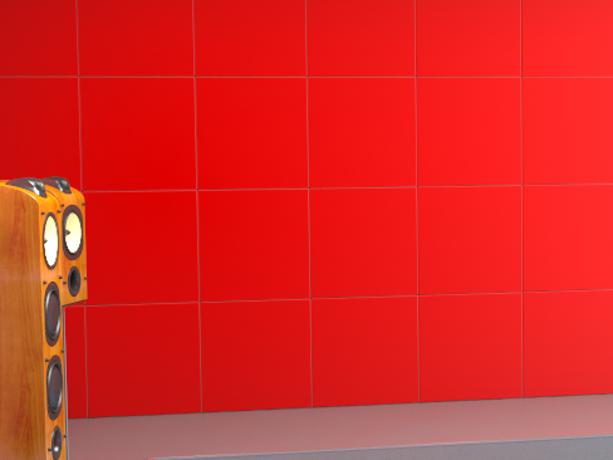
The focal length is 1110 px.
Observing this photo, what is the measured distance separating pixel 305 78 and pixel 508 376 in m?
1.67

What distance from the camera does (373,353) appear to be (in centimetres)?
510

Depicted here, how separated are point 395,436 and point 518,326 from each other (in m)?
1.03

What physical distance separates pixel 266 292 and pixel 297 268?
173mm

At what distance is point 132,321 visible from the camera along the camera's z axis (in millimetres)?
4951

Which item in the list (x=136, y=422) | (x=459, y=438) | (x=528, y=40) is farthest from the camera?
(x=528, y=40)

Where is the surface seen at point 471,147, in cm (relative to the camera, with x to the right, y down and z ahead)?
(76, -38, 512)

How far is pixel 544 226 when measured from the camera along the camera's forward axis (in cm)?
518

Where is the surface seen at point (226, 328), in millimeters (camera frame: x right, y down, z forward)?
(-357, 443, 5007)

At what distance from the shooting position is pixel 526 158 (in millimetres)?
5155

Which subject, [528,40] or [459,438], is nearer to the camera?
[459,438]

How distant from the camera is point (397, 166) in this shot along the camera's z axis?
200 inches

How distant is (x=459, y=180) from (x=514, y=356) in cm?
87

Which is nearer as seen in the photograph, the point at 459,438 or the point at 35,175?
the point at 459,438

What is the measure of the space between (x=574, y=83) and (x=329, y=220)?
132 cm

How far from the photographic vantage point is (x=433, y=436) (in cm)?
445

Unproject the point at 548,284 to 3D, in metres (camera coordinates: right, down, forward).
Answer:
(1.14, 0.26, 5.20)

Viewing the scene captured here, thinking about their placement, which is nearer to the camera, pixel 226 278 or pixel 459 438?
pixel 459 438

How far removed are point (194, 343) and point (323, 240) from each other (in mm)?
742

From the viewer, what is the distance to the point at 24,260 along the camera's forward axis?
3.06 m

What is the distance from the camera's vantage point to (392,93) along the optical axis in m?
5.06

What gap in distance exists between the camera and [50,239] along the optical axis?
10.5ft

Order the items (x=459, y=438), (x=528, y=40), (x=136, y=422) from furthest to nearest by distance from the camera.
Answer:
(x=528, y=40)
(x=136, y=422)
(x=459, y=438)
